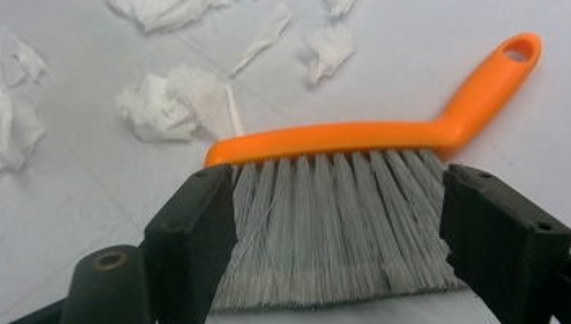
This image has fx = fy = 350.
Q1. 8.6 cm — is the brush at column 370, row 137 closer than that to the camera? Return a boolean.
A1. false

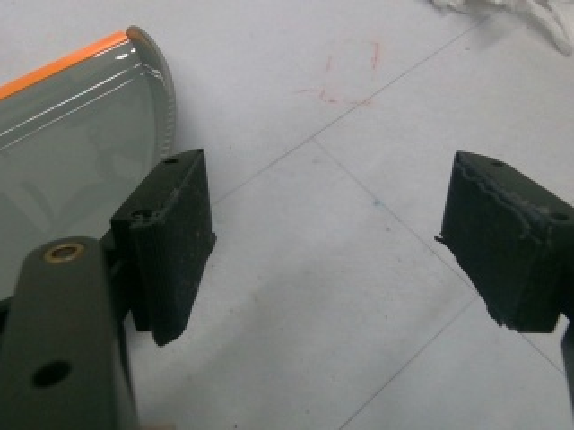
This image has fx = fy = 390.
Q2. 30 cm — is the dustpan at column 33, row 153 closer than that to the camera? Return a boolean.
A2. true

